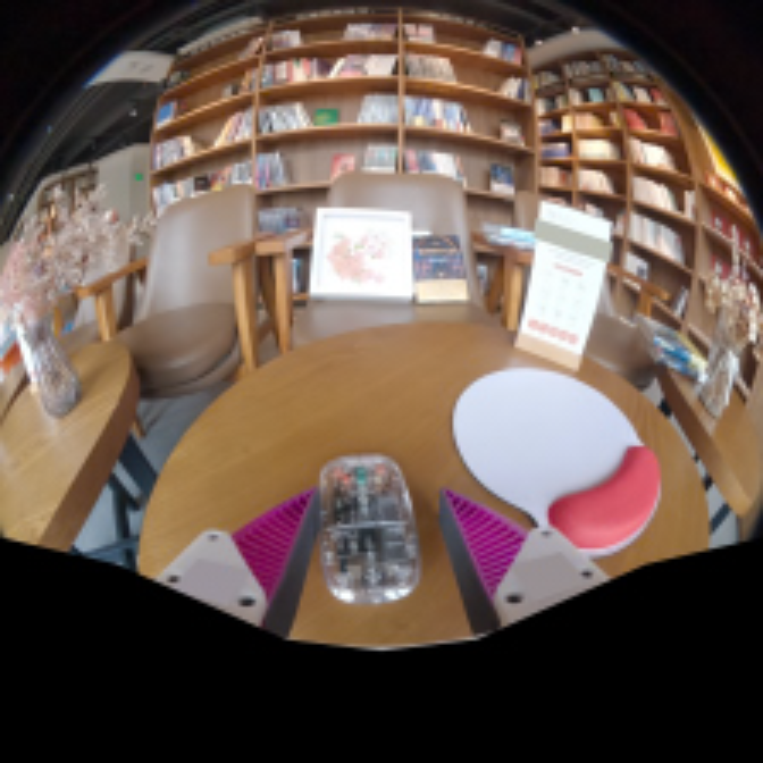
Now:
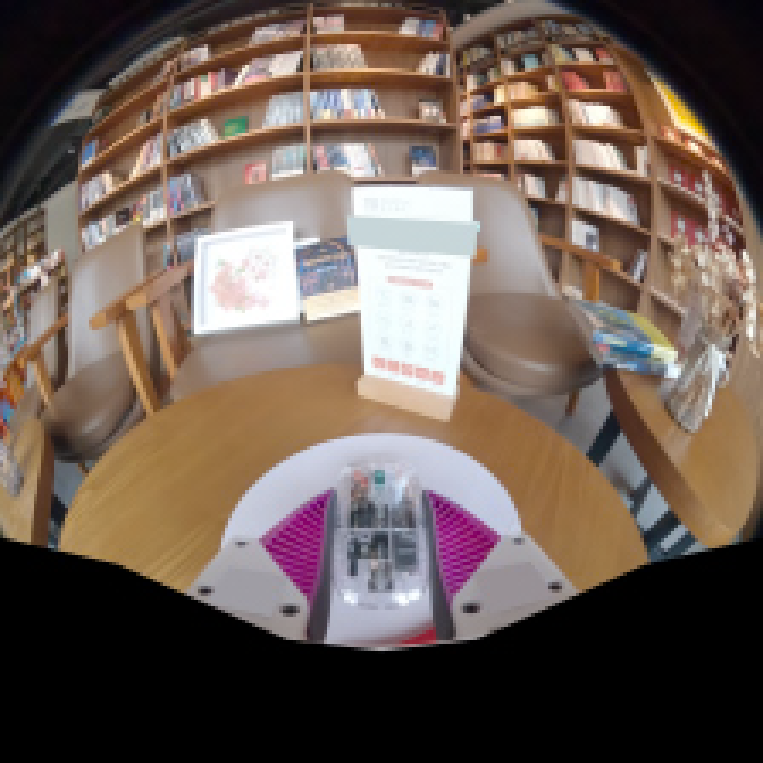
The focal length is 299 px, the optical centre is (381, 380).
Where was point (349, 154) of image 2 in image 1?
[437, 162]
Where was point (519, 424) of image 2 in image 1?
[616, 381]
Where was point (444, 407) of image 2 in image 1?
[575, 360]
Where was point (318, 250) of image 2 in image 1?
[431, 242]
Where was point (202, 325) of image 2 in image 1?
[318, 287]
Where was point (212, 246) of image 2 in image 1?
[332, 219]
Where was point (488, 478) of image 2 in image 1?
[610, 404]
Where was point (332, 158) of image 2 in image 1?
[420, 162]
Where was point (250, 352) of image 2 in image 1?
[372, 317]
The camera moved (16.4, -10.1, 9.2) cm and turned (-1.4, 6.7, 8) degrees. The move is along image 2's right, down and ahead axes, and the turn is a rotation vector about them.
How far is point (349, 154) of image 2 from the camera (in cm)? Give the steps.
Match in image 1: (437, 162)
Lens distortion: too large to triangulate
Estimated depth ≈ 129.9 cm
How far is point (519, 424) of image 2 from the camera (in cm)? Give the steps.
Match in image 1: (616, 381)
Lens distortion: too large to triangulate
Estimated depth ≈ 29.5 cm
